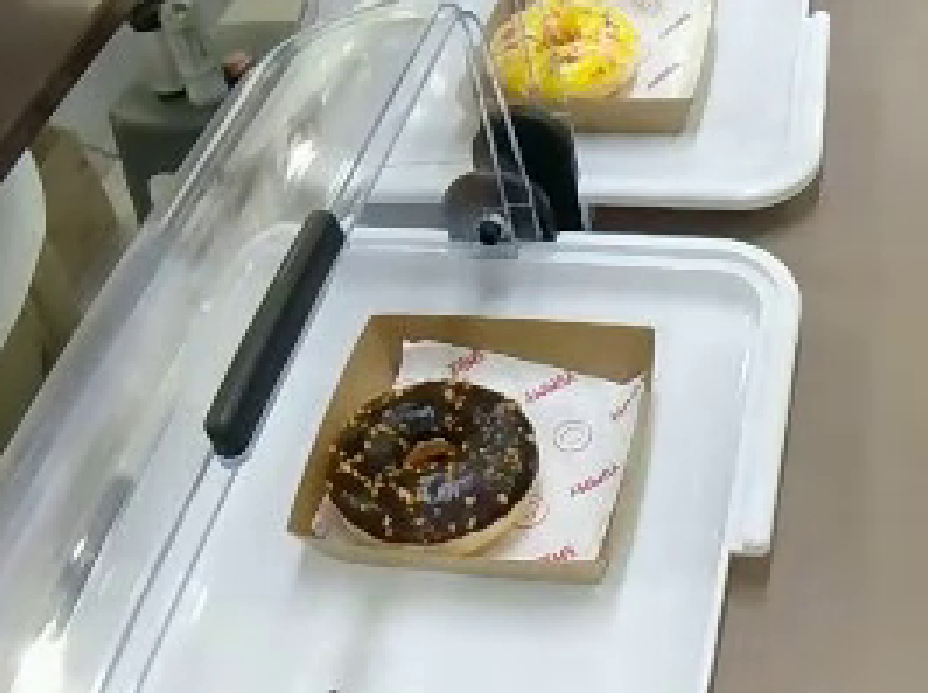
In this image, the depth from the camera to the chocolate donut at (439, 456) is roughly 0.550 m.
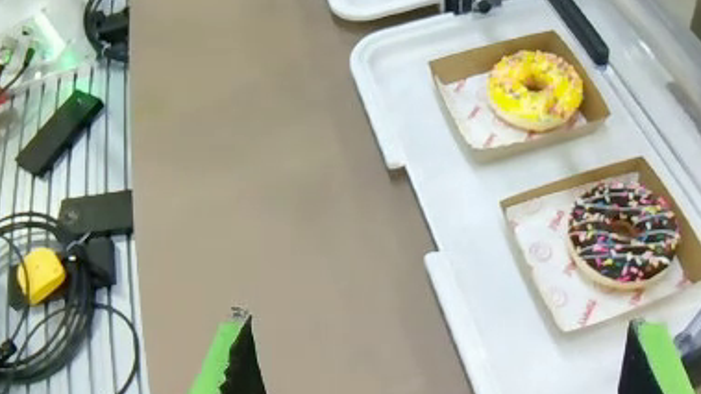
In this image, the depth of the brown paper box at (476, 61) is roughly 0.686 m.
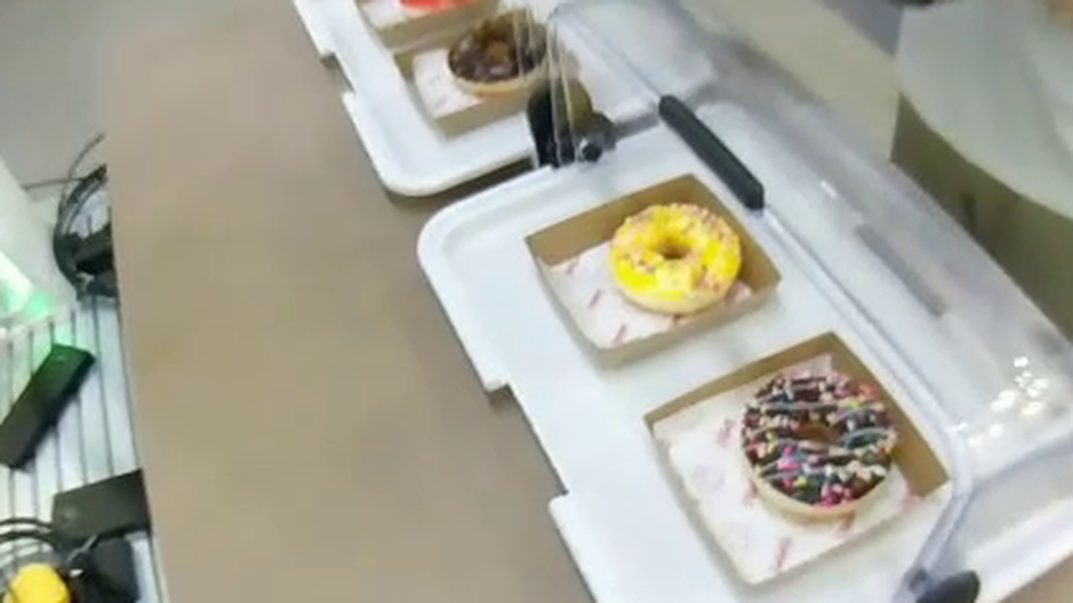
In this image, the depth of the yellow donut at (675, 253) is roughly 0.644 m.
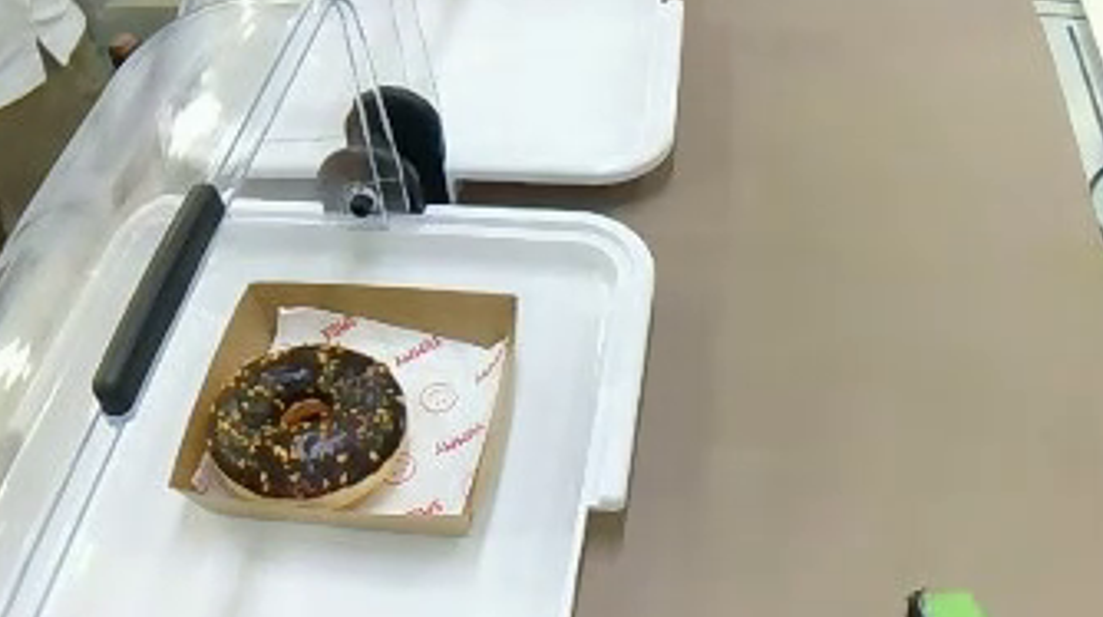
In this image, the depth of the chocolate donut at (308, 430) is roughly 0.545 m.
